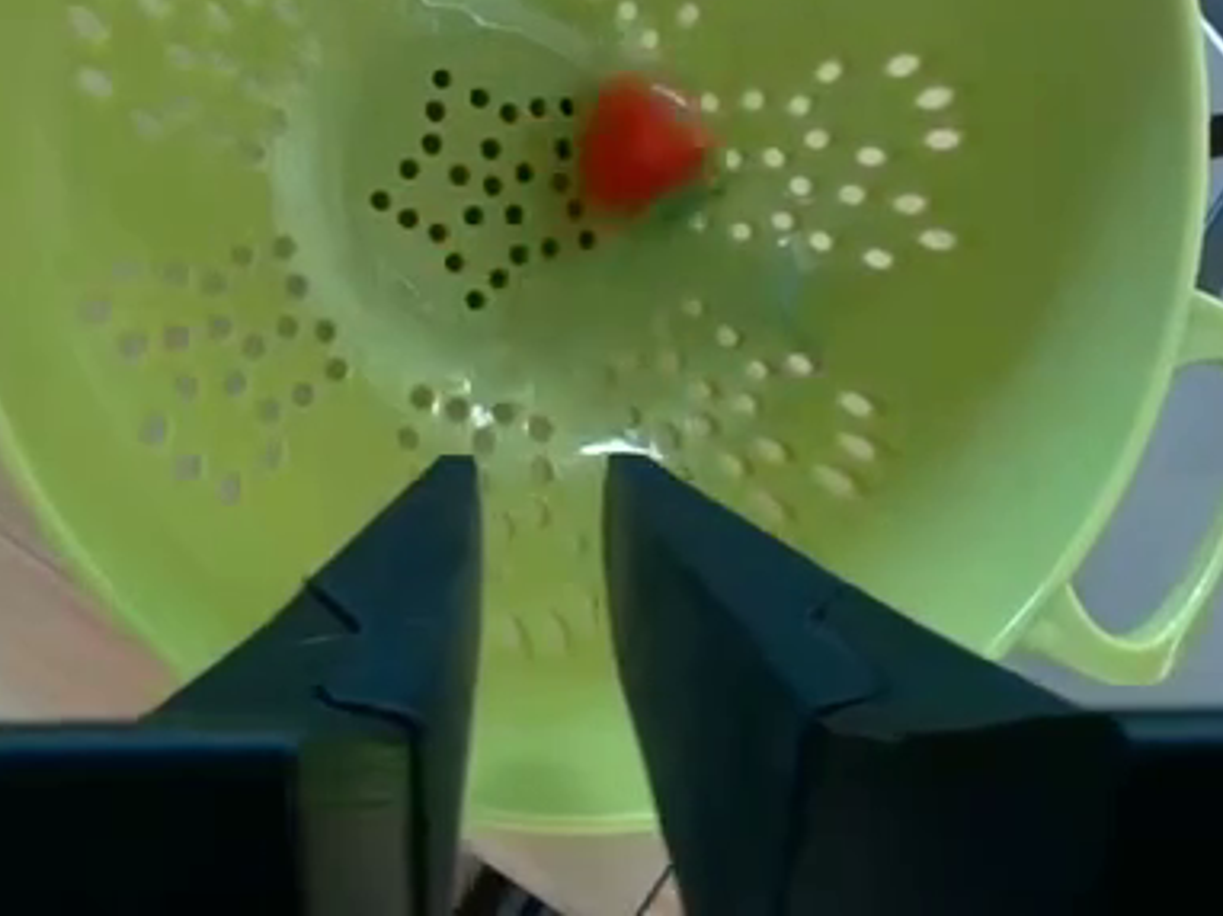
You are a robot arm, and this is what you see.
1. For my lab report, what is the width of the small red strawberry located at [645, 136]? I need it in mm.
21mm
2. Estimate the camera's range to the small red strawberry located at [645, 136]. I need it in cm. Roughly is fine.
17cm
